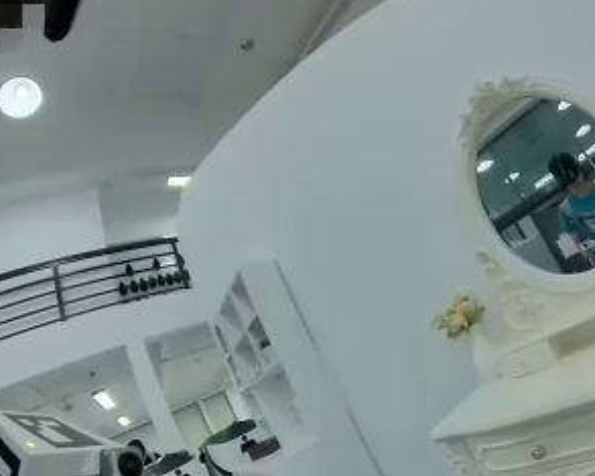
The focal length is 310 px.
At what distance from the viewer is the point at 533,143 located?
2.492 feet

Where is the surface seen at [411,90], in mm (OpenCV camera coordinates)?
(381, -564, 1104)

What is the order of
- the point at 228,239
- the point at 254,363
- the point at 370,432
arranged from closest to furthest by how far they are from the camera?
the point at 370,432, the point at 254,363, the point at 228,239

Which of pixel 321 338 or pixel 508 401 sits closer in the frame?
pixel 508 401

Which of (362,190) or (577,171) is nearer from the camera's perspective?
(577,171)

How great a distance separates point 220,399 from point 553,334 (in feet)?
19.70

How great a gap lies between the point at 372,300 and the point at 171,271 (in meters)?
3.22

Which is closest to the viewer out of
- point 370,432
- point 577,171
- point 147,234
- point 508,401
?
point 508,401

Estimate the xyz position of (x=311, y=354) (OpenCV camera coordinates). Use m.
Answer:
(0.061, 0.666, 1.715)

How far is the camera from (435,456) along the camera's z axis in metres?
1.03

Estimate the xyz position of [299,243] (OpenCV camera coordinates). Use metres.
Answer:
(0.011, 0.027, 1.761)

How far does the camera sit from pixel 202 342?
401.0cm

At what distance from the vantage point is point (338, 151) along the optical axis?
1.46m

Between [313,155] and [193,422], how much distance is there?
553.3cm

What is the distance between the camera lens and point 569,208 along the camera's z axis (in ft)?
2.20

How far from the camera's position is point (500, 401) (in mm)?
562

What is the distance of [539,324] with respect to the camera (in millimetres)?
698

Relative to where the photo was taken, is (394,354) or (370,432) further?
(370,432)

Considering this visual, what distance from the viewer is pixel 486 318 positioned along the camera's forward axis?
86.0 cm

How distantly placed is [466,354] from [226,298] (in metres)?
1.67

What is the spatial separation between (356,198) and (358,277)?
35.3 cm

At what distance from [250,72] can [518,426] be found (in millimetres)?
5220

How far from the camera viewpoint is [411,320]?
1141 millimetres
